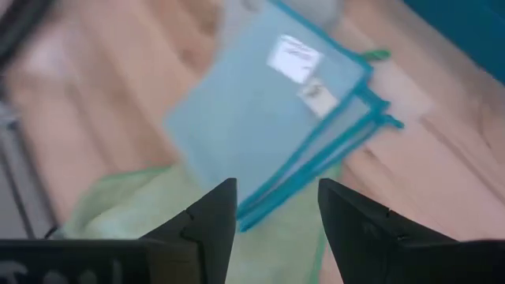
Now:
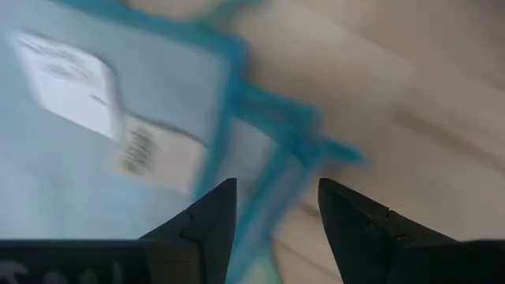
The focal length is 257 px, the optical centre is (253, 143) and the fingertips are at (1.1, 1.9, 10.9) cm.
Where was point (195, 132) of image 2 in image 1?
[337, 95]
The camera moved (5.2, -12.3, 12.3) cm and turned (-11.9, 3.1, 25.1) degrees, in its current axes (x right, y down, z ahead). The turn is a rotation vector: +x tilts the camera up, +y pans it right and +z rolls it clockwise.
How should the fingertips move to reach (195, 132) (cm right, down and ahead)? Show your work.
Match in image 1: (337, 95)
Lens distortion: small
Corrected for the turn = (337, 95) rotated by (11.9, -3.1, -25.1) degrees = (286, 8)
Parallax in y = 8 - 132 = -124 px
Pixels from centre = 8 - 143 = -135 px
Depth = (focal length × move down - pixels from centre × move ahead) / parallax = (257 × (-12.3) - (-135) × 12.3) / (-124) = (-3161.1 - (-1660.5)) / (-124) = -1500.6 / (-124) = 12.1 cm
Right of the camera = (x - centre x) × depth / focal length = (195 - 253) × 12.1 / 257 = -2.7 cm
Down from the camera = (y - centre y) × depth / focal length = (132 - 143) × 12.1 / 257 = -0.5 cm
Offset = (right, down, depth) - fingertips = (-2.7, -0.5, 12.1) - (1.1, 1.9, 10.9) = (-3.8, -2.4, 1.2) cm
Would closing now pinch that exact spot? no
